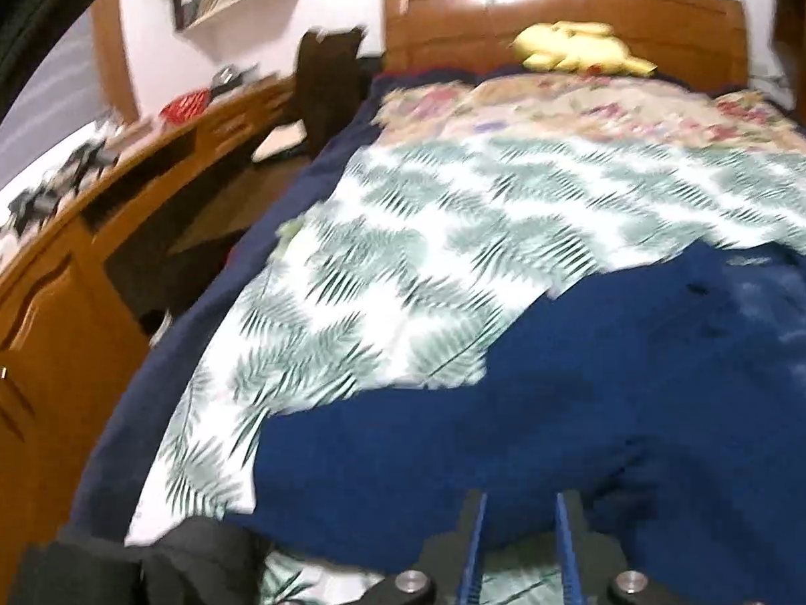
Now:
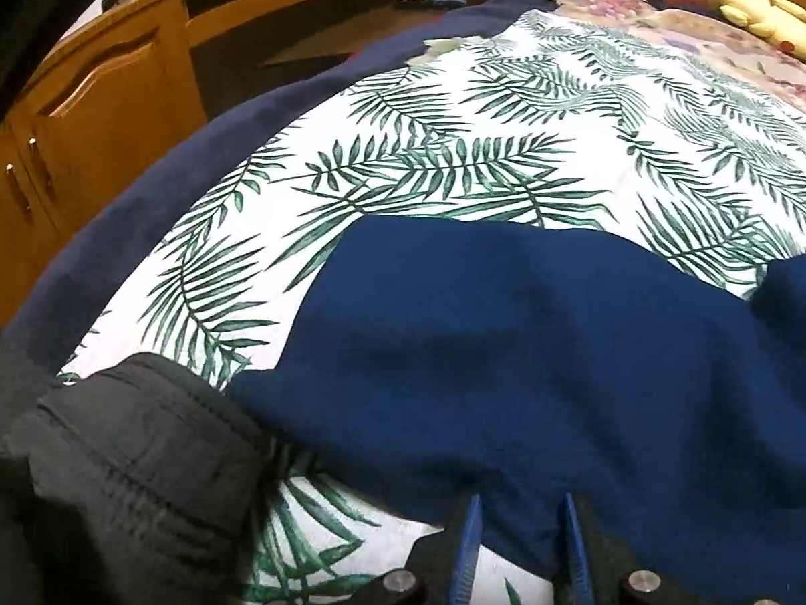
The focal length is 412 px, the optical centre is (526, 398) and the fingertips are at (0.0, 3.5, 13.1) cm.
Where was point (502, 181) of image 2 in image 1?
[334, 362]
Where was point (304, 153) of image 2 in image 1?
[222, 373]
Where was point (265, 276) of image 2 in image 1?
[229, 461]
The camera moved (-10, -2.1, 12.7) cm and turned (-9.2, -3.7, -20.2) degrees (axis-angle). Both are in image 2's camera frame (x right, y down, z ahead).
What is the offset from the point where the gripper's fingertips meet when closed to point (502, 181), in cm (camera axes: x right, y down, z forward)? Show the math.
Same point in image 1: (334, 362)
Lens distortion: too large to triangulate
Depth ≈ 18.7 cm
Right of the camera ≈ -1.2 cm
Down from the camera ≈ -10.9 cm
Offset = (right, down, depth) - fingertips = (-1.2, -10.9, 18.7) - (0.0, 3.5, 13.1) = (-1.2, -14.4, 5.6) cm
Between the fingers? no
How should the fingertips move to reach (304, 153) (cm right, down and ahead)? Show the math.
Same point in image 1: (222, 373)
Lens distortion: too large to triangulate
Depth ≈ 19.5 cm
Right of the camera ≈ -13.8 cm
Down from the camera ≈ -15.3 cm
Offset = (right, down, depth) - fingertips = (-13.8, -15.3, 19.5) - (0.0, 3.5, 13.1) = (-13.8, -18.8, 6.4) cm
Between the fingers? no
